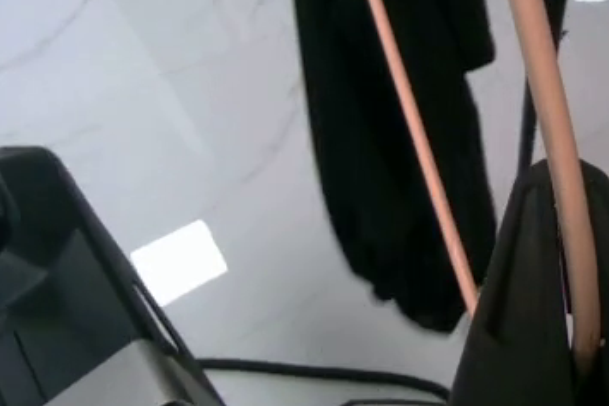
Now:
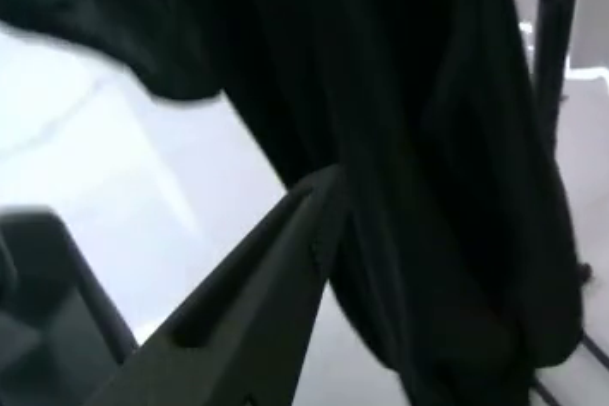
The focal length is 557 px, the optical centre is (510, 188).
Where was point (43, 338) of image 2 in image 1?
[50, 276]
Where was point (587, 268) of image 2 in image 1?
hidden
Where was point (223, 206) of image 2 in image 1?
[226, 127]
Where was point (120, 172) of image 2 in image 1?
[122, 90]
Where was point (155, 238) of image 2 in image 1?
[160, 158]
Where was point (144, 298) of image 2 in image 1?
[153, 217]
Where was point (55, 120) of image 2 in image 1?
[52, 34]
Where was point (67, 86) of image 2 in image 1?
out of view
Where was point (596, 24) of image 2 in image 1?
out of view
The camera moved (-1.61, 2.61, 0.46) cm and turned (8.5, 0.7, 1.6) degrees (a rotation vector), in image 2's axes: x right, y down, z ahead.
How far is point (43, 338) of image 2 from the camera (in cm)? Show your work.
In image 1: (50, 276)
Lens distortion: too large to triangulate
Estimated depth: about 36.6 cm
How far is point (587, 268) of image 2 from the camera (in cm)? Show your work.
In image 1: hidden, so can't triangulate
Estimated depth: about 127.9 cm
